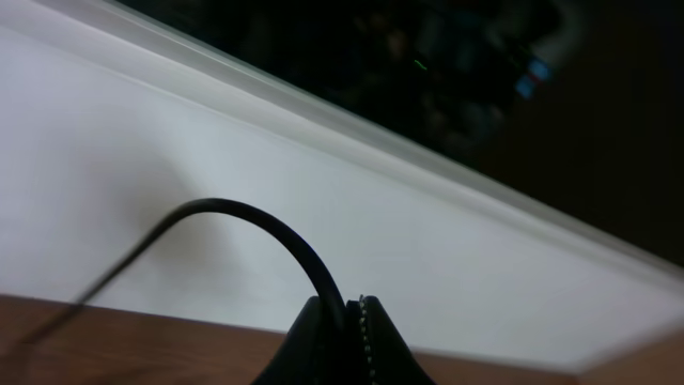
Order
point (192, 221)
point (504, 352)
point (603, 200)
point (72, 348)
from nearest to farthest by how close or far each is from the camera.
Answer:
point (192, 221), point (72, 348), point (504, 352), point (603, 200)

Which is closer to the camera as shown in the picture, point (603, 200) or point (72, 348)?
point (72, 348)

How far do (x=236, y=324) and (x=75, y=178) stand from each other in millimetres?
314

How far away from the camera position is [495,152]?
1424 millimetres

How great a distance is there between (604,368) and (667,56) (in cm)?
88.9

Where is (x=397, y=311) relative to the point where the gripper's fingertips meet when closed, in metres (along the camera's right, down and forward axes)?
(0.086, 0.158, 0.465)

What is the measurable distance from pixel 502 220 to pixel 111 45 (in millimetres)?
446

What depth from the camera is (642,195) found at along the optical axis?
0.93 metres

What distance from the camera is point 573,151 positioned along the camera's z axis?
1139mm

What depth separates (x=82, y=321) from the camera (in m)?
0.44

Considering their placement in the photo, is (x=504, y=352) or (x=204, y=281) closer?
(x=204, y=281)

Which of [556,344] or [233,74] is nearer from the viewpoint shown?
[233,74]

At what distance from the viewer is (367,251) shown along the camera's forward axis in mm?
443

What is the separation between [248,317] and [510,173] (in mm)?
1155

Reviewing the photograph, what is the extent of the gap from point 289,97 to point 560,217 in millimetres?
440

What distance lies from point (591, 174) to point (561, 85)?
389 mm

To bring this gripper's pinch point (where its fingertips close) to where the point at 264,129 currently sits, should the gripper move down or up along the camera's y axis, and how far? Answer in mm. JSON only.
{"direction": "up", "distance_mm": 90}

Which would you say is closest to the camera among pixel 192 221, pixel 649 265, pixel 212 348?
pixel 192 221

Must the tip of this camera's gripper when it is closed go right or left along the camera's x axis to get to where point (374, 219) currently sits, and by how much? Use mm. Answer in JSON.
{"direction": "right", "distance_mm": 36}

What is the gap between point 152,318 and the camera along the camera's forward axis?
1.577 ft

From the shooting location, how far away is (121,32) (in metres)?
0.25

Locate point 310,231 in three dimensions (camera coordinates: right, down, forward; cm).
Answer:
(-3.9, 4.5, 40.4)

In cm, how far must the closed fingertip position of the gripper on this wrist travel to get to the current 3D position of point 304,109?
25.6

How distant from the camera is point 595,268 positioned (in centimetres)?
55.6

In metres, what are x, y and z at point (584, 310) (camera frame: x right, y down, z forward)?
(0.459, 0.226, 0.659)

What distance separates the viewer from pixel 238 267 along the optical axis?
43.3 cm

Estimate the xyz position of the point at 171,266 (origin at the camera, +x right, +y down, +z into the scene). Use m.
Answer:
(-0.208, 0.089, 0.417)
